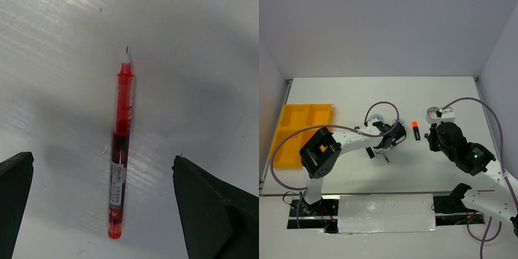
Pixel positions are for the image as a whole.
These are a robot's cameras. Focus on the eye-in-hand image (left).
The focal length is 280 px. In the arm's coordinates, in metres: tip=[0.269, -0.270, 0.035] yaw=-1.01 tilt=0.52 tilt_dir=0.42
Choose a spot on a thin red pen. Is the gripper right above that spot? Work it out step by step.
Thin red pen: at (120, 149)
Where the gripper would land: (99, 146)
Error right in the image ≈ 0.012 m
Error up in the image ≈ 0.001 m
Image right, in the arm's axes = (cos(yaw), sin(yaw)) = (cos(-1.01), sin(-1.01)) = (0.532, -0.847)
Image up, in the arm's axes = (-sin(yaw), cos(yaw)) = (0.847, 0.532)
Move = error right · image right + error up · image up = 0.012 · (0.532, -0.847) + 0.001 · (0.847, 0.532) = (0.007, -0.010) m
Goal = tip + move = (0.269, -0.270) + (0.007, -0.010) = (0.276, -0.280) m
Distance to move = √(0.007² + (-0.010)²) = 0.012 m
Lined up (within 0.02 m)? 0.012 < 0.02, so yes
